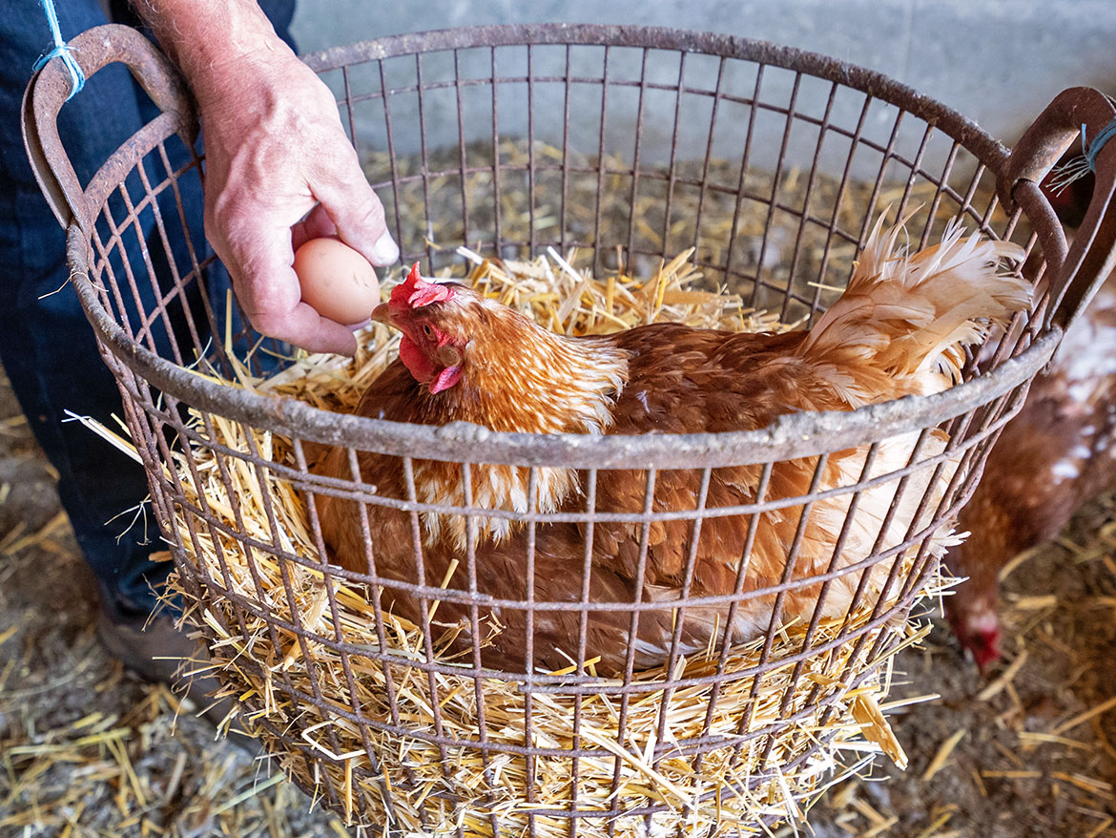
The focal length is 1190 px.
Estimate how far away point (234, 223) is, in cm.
76.2
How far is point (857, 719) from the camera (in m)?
0.753
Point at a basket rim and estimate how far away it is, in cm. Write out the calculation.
Position in the image: (589, 446)
Edges: (107, 345), (1058, 332)
Size in pixels = sqrt((1058 - 107)**2 + (345 - 332)**2) = 951 px
Actual size ~ 43.4 cm
Depth = focal length * actual size / size in pixels = 1190 * 43.4 / 951 = 54.3 cm
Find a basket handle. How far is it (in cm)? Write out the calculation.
Position in the image: (58, 91)
Edges: (38, 180), (150, 41)
Size in pixels = sqrt((150 - 38)**2 + (180 - 41)**2) = 179 px
Actual size ~ 10.2 cm
Depth = focal length * actual size / size in pixels = 1190 * 10.2 / 179 = 67.8 cm
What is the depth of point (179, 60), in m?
0.789
